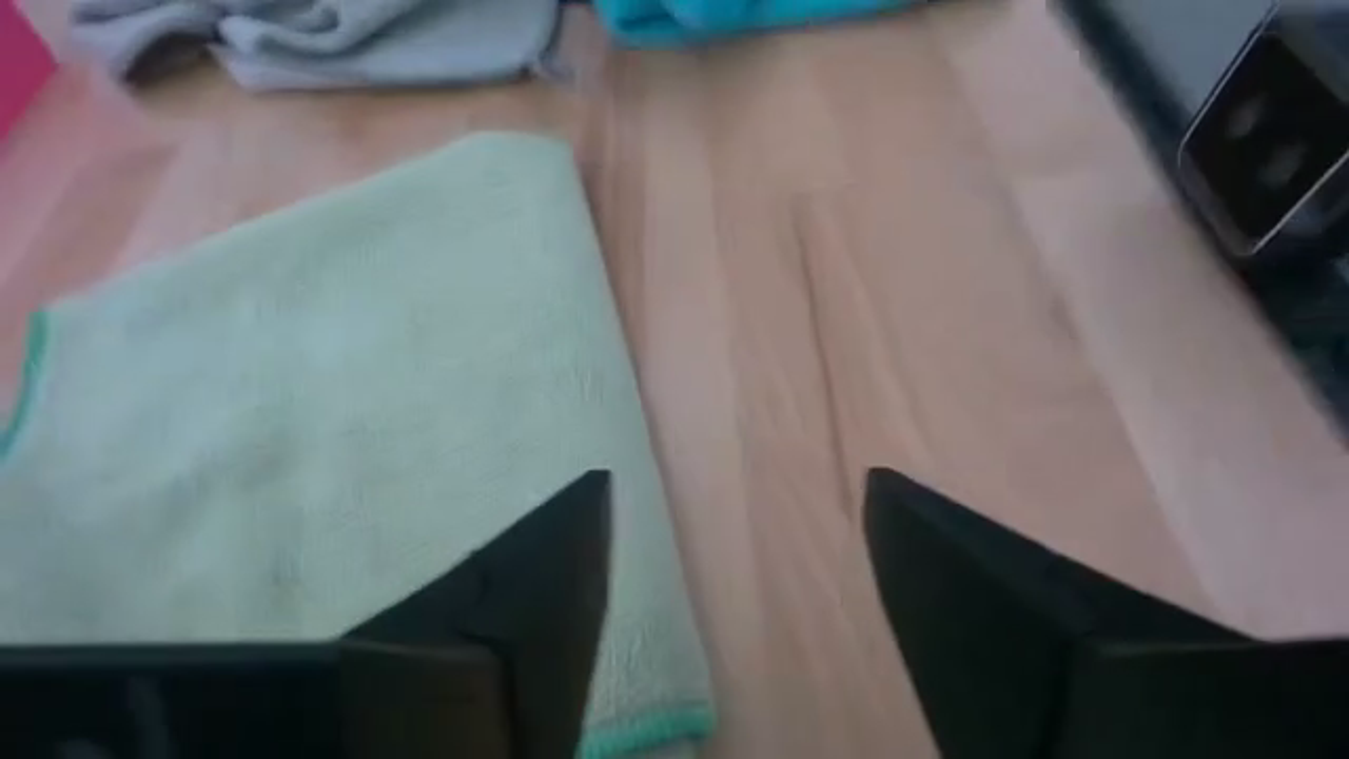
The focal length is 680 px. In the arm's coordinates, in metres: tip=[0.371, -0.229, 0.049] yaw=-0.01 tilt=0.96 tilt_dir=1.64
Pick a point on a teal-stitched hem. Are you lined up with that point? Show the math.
Teal-stitched hem: pixel (686, 724)
Spot straight below the gripper: (751, 608)
Error right in the picture ≈ -0.015 m
Error up in the picture ≈ -0.024 m
Picture right, in the arm's axes = (cos(yaw), sin(yaw)) = (cos(-0.01), sin(-0.01)) = (1.000, -0.010)
Picture up, in the arm's axes = (-sin(yaw), cos(yaw)) = (0.010, 1.000)
Move = error right × picture right + error up × picture up = -0.015 × (1.000, -0.010) + (-0.024) × (0.010, 1.000) = (-0.015, -0.024) m
New position = tip + move = (0.371, -0.229) + (-0.015, -0.024) = (0.356, -0.253) m
Distance to move = √((-0.015)² + (-0.024)²) = 0.028 m
Lined up (within 0.02 m)? 0.028 ≥ 0.02, so no
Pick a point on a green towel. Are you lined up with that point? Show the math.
Green towel: pixel (325, 393)
Spot straight below the gripper: (751, 608)
Error right in the picture ≈ -0.128 m
Error up in the picture ≈ 0.071 m
Picture right, in the arm's axes = (cos(yaw), sin(yaw)) = (cos(-0.01), sin(-0.01)) = (1.000, -0.010)
Picture up, in the arm's axes = (-sin(yaw), cos(yaw)) = (0.010, 1.000)
Move = error right × picture right + error up × picture up = -0.128 × (1.000, -0.010) + 0.071 × (0.010, 1.000) = (-0.127, 0.072) m
New position = tip + move = (0.371, -0.229) + (-0.127, 0.072) = (0.244, -0.157) m
Distance to move = √((-0.127)² + 0.072²) = 0.146 m
Lined up (within 0.02 m)? 0.146 ≥ 0.02, so no
